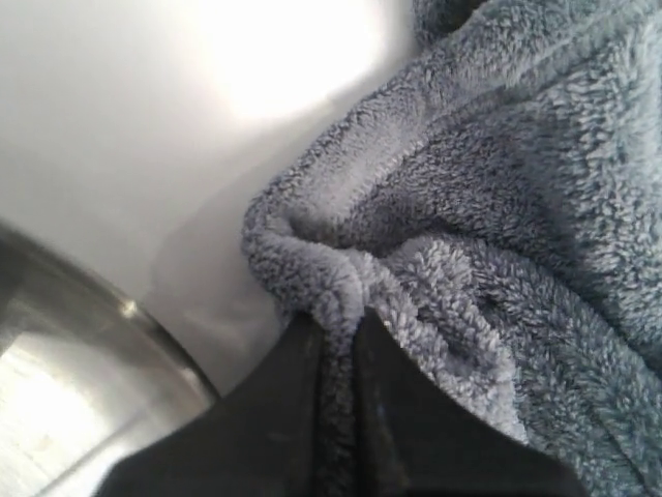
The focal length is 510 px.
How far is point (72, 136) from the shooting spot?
0.121 meters

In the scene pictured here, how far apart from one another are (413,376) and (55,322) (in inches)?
3.43

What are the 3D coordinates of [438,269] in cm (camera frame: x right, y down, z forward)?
(2.9, 1.1, 13.9)

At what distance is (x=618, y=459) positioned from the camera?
0.482 ft

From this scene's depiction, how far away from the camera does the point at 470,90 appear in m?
0.145

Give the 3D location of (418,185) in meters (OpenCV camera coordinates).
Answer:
(0.027, -0.013, 0.157)

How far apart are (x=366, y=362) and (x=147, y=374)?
2.65 inches

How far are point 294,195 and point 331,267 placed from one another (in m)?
0.036

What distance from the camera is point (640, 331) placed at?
0.462ft

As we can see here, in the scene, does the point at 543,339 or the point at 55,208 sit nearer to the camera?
the point at 55,208

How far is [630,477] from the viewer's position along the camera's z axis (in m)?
0.147

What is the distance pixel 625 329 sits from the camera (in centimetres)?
14.3

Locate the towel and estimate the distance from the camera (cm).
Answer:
(497, 208), 15.5 cm

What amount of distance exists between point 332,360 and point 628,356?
9.0 cm

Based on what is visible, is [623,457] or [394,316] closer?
[394,316]

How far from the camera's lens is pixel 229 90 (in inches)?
5.36

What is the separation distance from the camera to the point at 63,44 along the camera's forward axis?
118 millimetres
